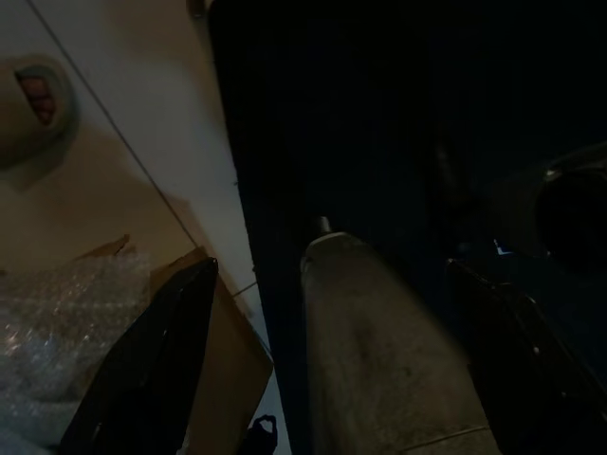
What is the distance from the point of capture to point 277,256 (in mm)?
663

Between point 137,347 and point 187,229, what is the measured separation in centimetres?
56.7

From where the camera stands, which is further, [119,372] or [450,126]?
[450,126]

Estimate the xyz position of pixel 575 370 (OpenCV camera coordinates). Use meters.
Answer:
(0.049, 0.025, 0.068)

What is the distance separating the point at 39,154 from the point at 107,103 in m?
0.121

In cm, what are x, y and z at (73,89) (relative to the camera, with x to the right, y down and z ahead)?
(-32.5, -20.0, 54.5)

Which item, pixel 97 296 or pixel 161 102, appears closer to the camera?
pixel 97 296

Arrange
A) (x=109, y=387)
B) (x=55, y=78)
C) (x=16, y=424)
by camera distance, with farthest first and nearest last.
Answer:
(x=55, y=78) > (x=16, y=424) > (x=109, y=387)

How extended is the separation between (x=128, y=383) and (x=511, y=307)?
76 mm

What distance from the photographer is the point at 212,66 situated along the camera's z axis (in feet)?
1.911

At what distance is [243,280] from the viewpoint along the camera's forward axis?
0.649 m

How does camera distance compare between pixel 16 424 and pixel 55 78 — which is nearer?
pixel 16 424

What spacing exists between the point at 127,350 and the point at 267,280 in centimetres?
60.3

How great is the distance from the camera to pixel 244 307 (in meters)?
0.651

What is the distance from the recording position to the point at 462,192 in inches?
23.83

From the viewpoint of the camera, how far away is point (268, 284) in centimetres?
67.3

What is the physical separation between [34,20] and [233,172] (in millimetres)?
333

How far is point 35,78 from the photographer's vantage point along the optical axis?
0.483 metres

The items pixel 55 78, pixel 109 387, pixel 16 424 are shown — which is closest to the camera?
pixel 109 387

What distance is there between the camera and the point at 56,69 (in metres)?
0.503

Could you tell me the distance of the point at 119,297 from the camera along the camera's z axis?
33.4 cm

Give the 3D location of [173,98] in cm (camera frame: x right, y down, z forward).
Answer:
(-19.6, -20.1, 58.3)

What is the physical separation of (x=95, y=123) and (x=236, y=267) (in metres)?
0.303
